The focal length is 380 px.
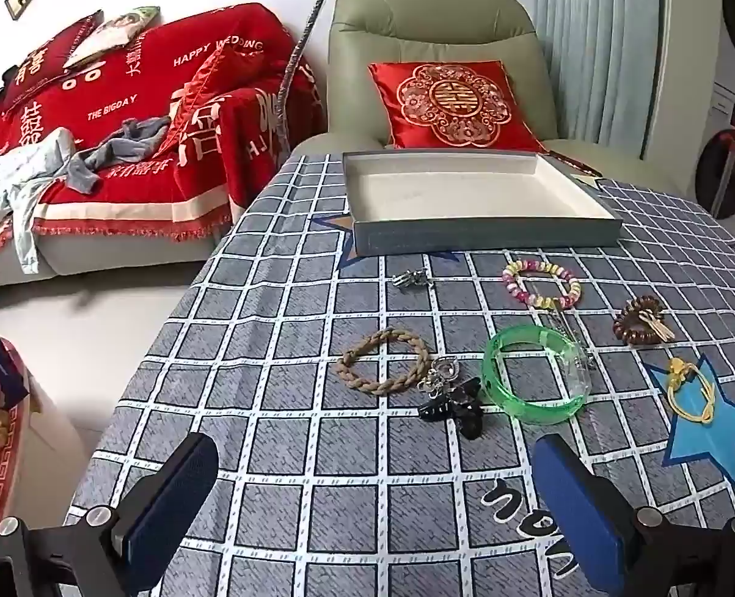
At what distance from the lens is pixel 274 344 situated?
0.260m

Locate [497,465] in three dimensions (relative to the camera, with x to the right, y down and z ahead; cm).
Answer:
(7.0, 8.9, 18.0)

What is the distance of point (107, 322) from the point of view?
1.121 metres

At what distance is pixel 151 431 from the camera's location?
0.202 metres

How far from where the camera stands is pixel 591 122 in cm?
102.3

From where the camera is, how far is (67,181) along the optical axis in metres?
0.927

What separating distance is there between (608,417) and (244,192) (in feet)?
2.964

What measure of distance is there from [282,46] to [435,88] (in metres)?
0.789

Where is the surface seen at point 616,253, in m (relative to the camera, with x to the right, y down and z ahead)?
(0.270, -0.054, 0.344)

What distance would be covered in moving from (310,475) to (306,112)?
1432 mm

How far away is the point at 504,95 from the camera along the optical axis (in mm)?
931

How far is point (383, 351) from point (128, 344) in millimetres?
1113

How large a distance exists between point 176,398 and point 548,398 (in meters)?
0.243

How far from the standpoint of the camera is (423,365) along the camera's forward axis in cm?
23.2

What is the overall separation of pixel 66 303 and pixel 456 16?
6.024 feet

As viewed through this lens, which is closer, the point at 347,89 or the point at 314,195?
the point at 314,195

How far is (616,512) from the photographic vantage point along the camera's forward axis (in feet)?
0.197

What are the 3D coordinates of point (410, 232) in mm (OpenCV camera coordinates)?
(37, -58, 323)

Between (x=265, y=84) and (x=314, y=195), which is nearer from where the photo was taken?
(x=314, y=195)

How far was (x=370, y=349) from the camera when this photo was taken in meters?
0.251

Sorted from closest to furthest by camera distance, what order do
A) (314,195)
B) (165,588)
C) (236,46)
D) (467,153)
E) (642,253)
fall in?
(165,588) → (642,253) → (314,195) → (467,153) → (236,46)

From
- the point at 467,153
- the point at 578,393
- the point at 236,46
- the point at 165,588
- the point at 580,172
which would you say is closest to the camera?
the point at 165,588

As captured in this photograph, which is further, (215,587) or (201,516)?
(201,516)
